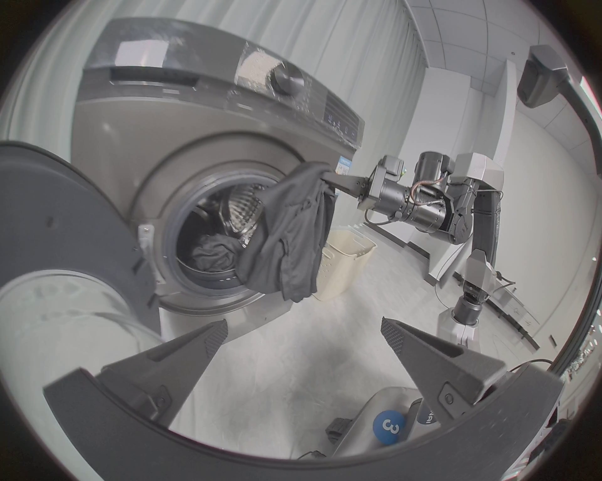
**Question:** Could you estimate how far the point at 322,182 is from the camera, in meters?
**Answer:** 0.260 meters.

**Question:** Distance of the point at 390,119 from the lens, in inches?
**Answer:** 54.8 inches.

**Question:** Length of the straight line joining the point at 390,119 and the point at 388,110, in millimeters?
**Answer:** 146 millimeters.

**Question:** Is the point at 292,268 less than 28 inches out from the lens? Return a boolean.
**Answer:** True

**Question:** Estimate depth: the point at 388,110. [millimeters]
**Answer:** 1275 millimeters.

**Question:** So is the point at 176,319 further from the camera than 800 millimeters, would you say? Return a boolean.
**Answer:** False

